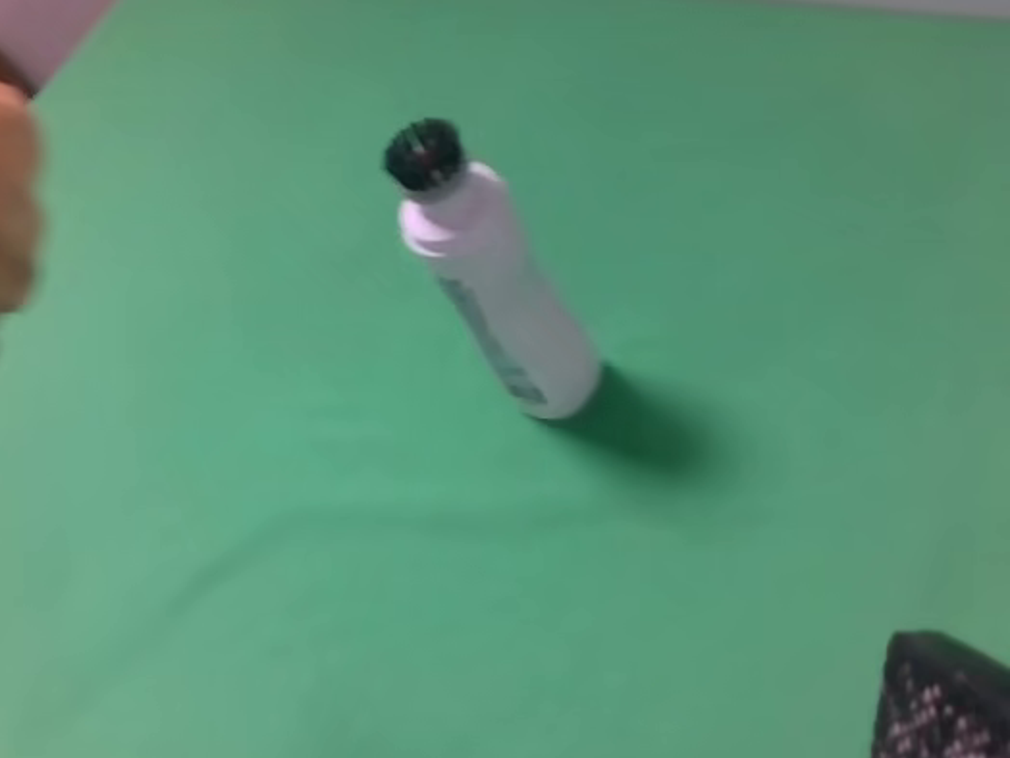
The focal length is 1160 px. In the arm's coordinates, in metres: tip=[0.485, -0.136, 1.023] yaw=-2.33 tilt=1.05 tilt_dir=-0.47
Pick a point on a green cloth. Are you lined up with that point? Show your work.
Green cloth: pixel (266, 591)
Going straight down, the gripper lands: below the image
Gap right in the image ≈ -0.219 m
Gap up in the image ≈ 0.182 m
Image right, in the arm's axes = (cos(yaw), sin(yaw)) = (cos(-2.33), sin(-2.33)) = (-0.688, -0.725)
Image up, in the arm's axes = (-sin(yaw), cos(yaw)) = (0.725, -0.688)
Move = gap right × image right + gap up × image up = -0.219 × (-0.688, -0.725) + 0.182 × (0.725, -0.688) = (0.283, 0.034) m
Goal = tip + move = (0.485, -0.136) + (0.283, 0.034) = (0.768, -0.102) m
Length of the move = √(0.283² + 0.034²) = 0.285 m
Lined up (within 0.02 m)? 0.285 ≥ 0.02, so no
